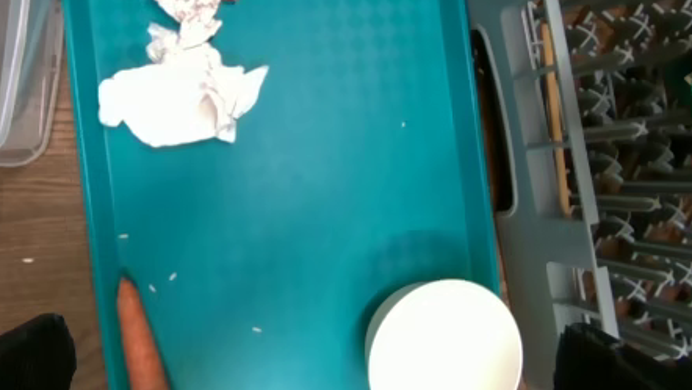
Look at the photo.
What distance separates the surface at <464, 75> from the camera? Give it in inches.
16.2in
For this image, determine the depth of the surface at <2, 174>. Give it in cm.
34.2cm
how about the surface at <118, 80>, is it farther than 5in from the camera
Yes
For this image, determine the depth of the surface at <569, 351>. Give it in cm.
9.7cm
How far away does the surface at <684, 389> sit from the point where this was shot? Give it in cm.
7.2cm
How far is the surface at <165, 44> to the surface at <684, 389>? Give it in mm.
355mm
